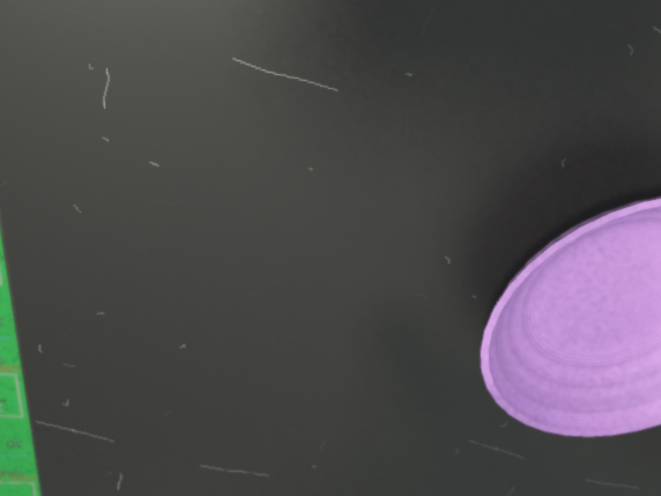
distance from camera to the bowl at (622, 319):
28.6 cm.
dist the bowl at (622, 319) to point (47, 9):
24.5 cm.
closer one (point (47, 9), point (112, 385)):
Point (47, 9).
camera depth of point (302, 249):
25.6 cm.
